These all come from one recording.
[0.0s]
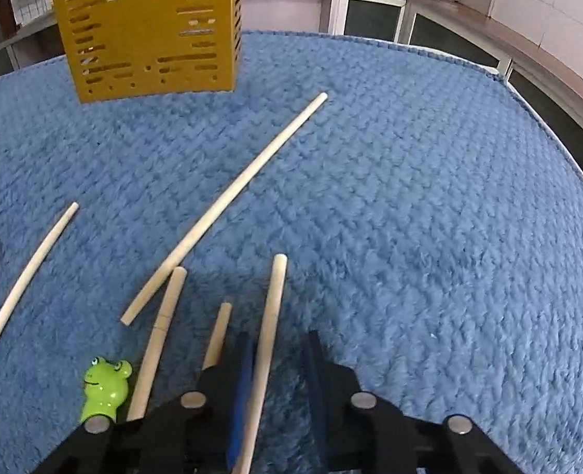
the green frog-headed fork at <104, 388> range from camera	3.7 inches
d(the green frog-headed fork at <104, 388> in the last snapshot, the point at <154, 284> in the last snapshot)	2.0 inches
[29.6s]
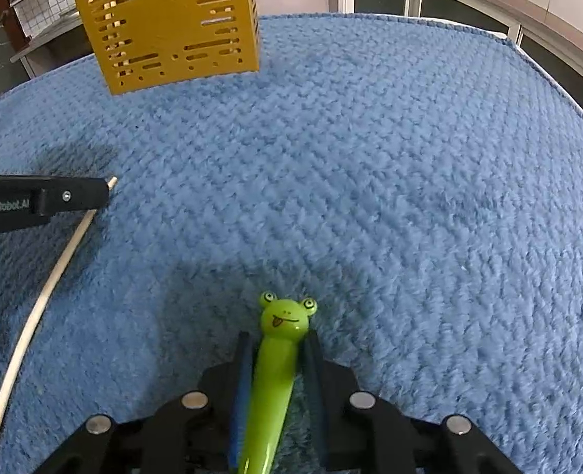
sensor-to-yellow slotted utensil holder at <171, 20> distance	8.3 inches
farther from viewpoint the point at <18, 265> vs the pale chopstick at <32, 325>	the point at <18, 265>
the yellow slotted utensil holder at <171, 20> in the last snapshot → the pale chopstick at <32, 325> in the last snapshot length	9.8 inches
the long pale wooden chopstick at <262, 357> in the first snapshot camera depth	4.6 inches
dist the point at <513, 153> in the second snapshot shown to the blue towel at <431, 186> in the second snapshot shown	3.7 inches
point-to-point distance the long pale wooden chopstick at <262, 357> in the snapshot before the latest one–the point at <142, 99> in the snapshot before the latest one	9.2 inches
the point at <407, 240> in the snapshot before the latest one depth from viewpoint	6.4 inches
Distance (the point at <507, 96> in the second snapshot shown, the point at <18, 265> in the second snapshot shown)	17.1 inches
